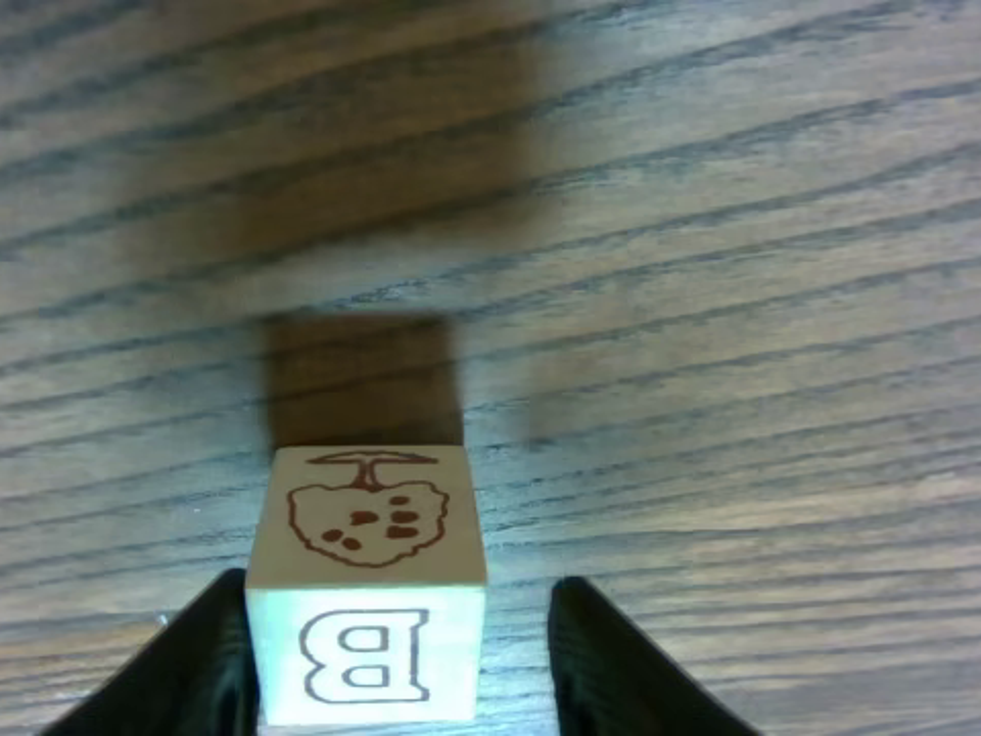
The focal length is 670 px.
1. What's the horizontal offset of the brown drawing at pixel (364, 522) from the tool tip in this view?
left 8 millimeters
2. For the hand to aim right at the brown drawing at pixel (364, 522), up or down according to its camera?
up
